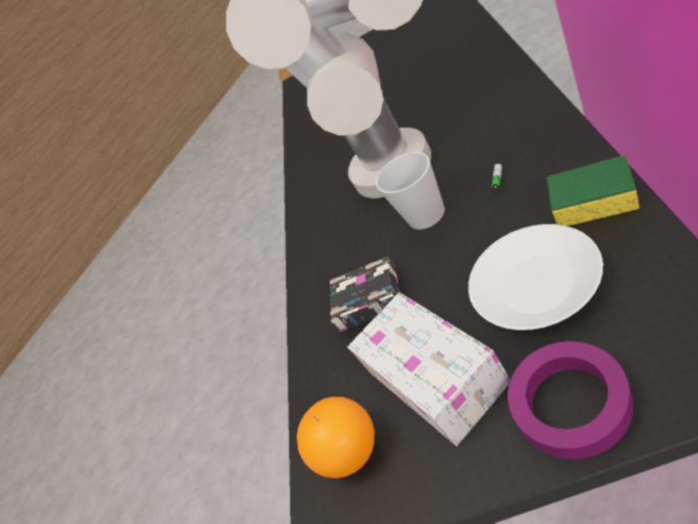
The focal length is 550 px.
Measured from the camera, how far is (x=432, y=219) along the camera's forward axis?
0.795 metres

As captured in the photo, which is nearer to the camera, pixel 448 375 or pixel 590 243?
pixel 448 375

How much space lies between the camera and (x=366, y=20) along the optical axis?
77.0 cm

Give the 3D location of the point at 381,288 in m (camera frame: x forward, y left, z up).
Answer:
(0.726, -0.044, -0.035)

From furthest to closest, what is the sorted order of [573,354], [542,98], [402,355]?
1. [542,98]
2. [402,355]
3. [573,354]

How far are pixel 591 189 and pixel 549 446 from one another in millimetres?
316

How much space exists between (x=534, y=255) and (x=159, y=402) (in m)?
1.993

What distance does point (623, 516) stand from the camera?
3.952 feet

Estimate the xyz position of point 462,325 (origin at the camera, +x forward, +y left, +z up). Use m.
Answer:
(0.656, -0.137, -0.077)

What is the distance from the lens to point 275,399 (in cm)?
197.4

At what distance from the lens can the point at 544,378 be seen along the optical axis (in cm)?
55.8

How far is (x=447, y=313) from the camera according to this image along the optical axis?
68.1cm

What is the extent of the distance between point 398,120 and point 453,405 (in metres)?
0.663

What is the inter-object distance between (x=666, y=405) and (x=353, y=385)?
1.127 ft

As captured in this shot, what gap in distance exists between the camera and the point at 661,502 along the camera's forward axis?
3.887ft

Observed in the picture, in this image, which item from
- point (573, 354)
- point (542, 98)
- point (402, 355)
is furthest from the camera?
point (542, 98)

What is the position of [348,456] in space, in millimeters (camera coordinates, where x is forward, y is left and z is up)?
(557, 0, -197)

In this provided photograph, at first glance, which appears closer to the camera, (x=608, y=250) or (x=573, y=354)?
(x=573, y=354)

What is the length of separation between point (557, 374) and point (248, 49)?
0.561m

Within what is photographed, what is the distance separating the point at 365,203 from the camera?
3.032 feet

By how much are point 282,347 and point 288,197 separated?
1.175 m

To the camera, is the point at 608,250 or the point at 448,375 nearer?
the point at 448,375

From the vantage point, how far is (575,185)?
662 millimetres
